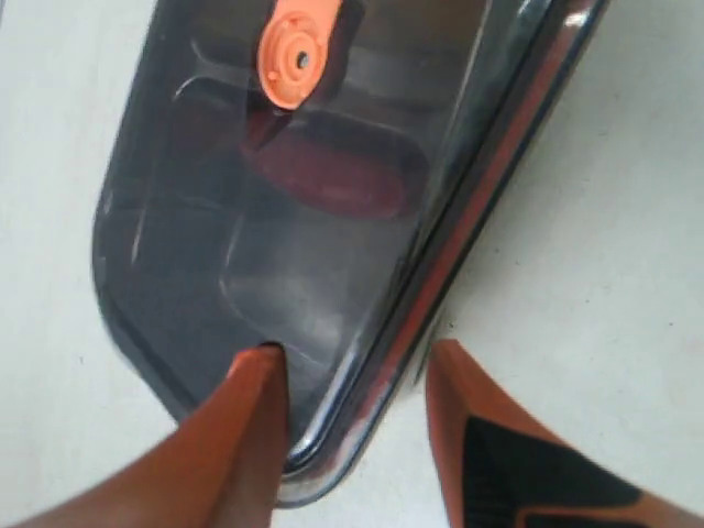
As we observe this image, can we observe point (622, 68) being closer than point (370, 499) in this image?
Yes

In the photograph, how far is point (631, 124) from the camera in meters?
0.182

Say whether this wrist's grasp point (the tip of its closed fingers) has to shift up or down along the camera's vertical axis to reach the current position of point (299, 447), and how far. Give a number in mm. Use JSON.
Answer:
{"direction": "down", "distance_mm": 32}

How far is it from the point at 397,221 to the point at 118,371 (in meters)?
0.226

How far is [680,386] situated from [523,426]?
0.391ft

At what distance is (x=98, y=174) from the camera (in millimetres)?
373

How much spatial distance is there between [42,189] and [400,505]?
352 mm

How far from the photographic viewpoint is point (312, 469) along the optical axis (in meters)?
0.164

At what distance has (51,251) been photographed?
40.6cm

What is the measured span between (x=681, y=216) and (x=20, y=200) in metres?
0.454

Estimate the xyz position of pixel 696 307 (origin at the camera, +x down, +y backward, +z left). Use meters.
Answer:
(0.021, -0.169, -0.107)

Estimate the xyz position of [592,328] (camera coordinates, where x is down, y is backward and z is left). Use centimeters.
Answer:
(3.0, -18.7, -8.3)

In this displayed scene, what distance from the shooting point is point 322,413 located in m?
0.164

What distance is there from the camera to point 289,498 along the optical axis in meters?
0.168

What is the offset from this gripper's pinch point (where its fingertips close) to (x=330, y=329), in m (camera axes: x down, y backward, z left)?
(0.010, -0.130, 0.011)

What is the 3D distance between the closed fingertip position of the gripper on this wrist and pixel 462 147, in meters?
0.072

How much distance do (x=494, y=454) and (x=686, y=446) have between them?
0.132 meters

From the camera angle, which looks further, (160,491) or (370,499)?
(370,499)

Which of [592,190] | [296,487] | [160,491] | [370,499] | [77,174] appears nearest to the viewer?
[160,491]

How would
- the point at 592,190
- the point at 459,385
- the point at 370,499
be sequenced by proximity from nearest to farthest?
the point at 459,385 < the point at 592,190 < the point at 370,499

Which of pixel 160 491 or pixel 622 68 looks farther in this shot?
pixel 622 68

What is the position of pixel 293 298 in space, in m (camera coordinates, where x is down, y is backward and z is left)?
(0.029, -0.264, 0.028)

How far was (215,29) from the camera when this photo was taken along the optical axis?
0.241 m

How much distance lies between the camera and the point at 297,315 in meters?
0.262

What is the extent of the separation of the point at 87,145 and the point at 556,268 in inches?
12.90

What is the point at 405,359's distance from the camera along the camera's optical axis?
0.512 feet

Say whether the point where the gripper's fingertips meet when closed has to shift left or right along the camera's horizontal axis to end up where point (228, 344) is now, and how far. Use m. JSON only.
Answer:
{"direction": "left", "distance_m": 0.059}
